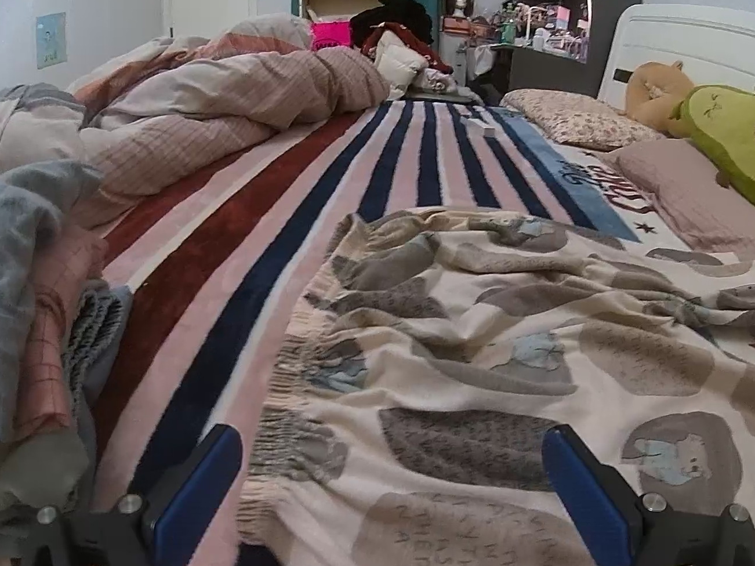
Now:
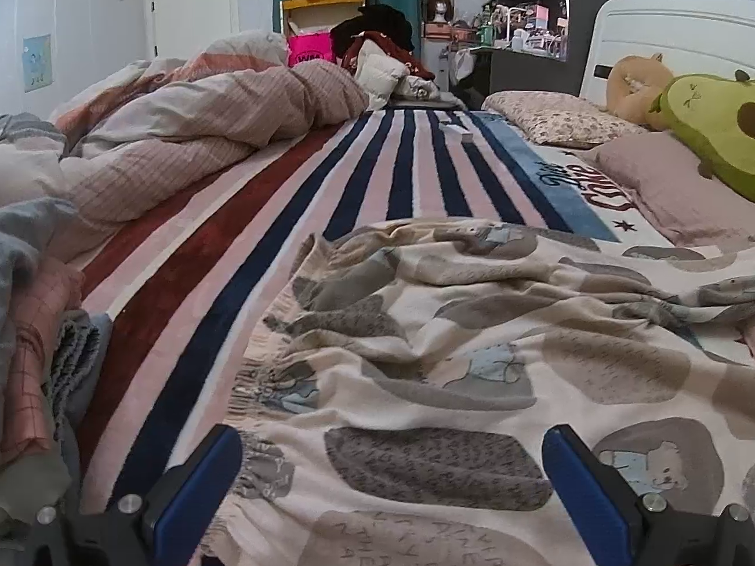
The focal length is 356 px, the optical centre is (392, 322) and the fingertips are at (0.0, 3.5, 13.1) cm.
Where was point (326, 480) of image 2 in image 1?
[381, 461]
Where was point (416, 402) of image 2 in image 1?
[468, 383]
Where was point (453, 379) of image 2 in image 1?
[498, 364]
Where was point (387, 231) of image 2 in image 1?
[423, 217]
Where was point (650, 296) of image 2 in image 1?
[675, 296]
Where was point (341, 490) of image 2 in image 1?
[399, 472]
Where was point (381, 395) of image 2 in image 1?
[433, 376]
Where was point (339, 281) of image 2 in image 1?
[382, 262]
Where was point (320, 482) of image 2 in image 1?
[375, 463]
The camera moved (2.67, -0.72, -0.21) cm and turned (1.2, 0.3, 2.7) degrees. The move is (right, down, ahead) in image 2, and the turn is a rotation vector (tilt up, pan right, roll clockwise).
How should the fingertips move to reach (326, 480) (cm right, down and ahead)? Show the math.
Match in image 1: (381, 461)
Lens distortion: too large to triangulate
Depth by eye ~ 14.3 cm
Right of the camera ~ -2.9 cm
Down from the camera ~ 6.9 cm
From the fingertips = (right, down, depth) - fingertips = (-2.9, 6.9, 14.3) - (0.0, 3.5, 13.1) = (-2.9, 3.4, 1.2) cm
Between the fingers? no
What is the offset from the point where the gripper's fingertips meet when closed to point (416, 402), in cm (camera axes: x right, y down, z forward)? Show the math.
Match in image 1: (468, 383)
Lens distortion: small
Without the rotation = (468, 383) rotated by (-1.2, -0.3, -2.7) degrees = (469, 387)
Parallax in x = 469 - 416 = 53 px
Pixels from centre = 469 - 392 = 77 px
Depth = (focal length * move right - pixels from centre * move ahead) / parallax = (356 * 2.67 - 77 * (-0.21)) / 53 = (950.52 - (-16.17)) / 53 = 966.69 / 53 = 18.2 cm
Right of the camera = (x - centre x) * depth / focal length = (416 - 392) * 18.2 / 356 = 1.2 cm
Down from the camera = (y - centre y) * depth / focal length = (402 - 322) * 18.2 / 356 = 4.1 cm
From the fingertips = (right, down, depth) - fingertips = (1.2, 4.1, 18.2) - (0.0, 3.5, 13.1) = (1.2, 0.6, 5.1) cm
Between the fingers? no
